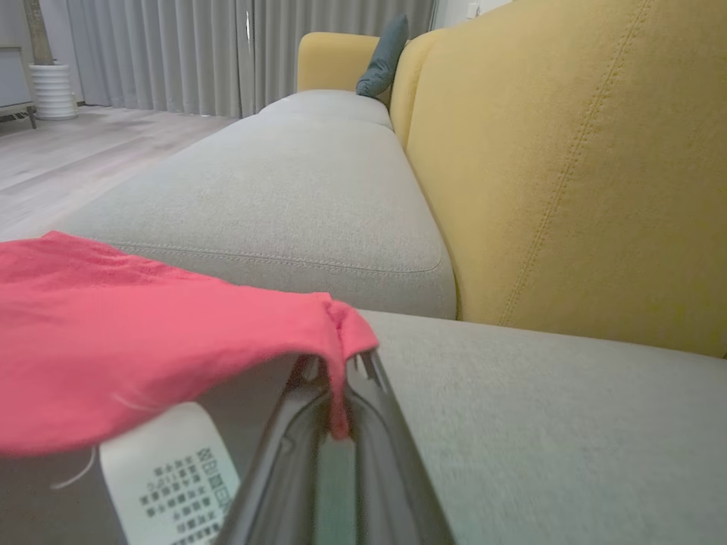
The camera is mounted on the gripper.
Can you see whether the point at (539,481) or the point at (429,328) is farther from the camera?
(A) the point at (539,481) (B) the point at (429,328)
(B) the point at (429,328)

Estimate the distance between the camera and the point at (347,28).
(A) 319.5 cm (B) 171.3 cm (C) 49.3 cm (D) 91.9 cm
(A) 319.5 cm

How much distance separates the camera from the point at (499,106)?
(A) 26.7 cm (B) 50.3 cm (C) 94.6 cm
(B) 50.3 cm

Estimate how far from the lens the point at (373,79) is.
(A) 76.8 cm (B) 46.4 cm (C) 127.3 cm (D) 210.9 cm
(D) 210.9 cm

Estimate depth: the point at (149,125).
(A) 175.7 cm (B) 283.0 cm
(B) 283.0 cm

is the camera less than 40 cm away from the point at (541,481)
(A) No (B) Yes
(B) Yes

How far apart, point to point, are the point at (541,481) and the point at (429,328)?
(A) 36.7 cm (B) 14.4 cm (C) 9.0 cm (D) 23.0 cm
(B) 14.4 cm

